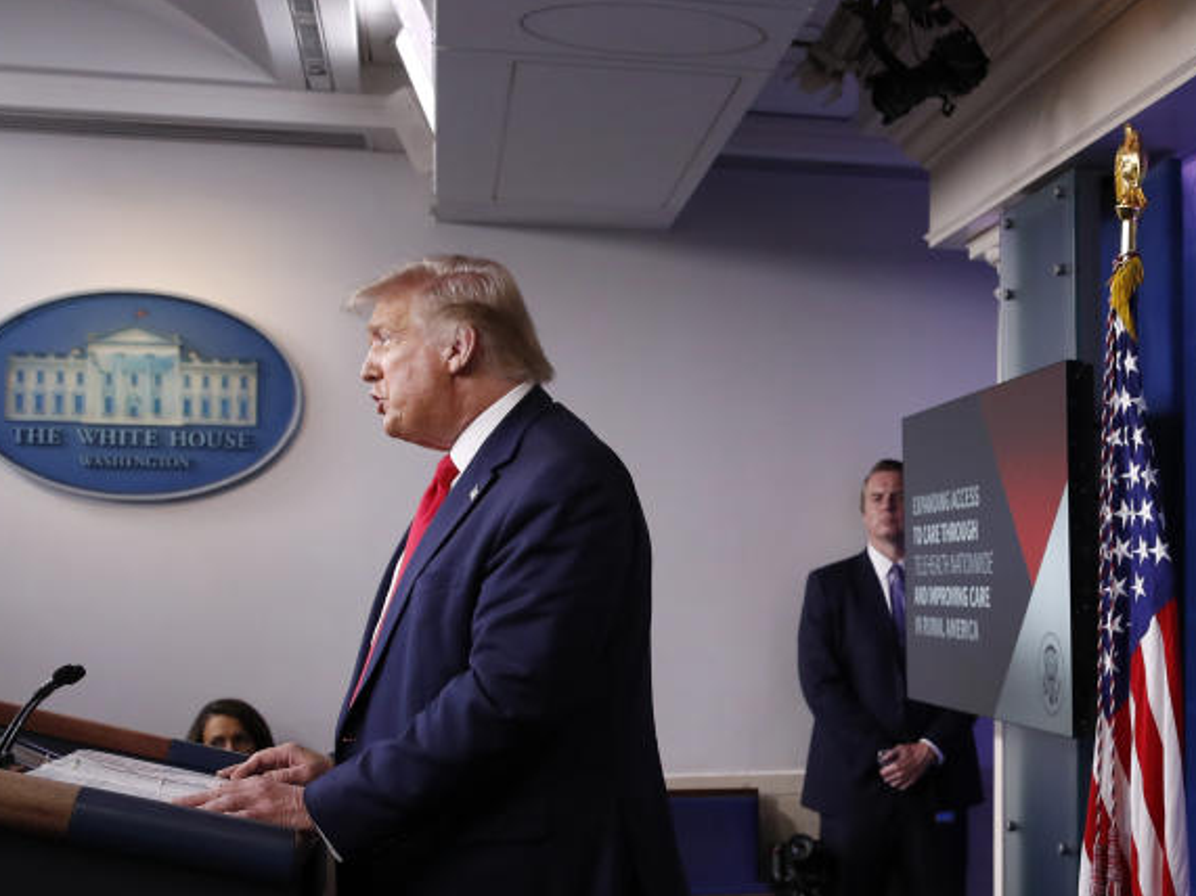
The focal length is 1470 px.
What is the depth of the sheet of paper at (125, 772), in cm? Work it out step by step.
Edge pixels: (48, 760), (207, 792)
True span ≈ 17.8 cm
Apparent span = √((207 − 48)² + (792 − 760)²) = 162 px
Depth = focal length × true span / apparent span = 1470 × 17.8 / 162 = 161.5 cm
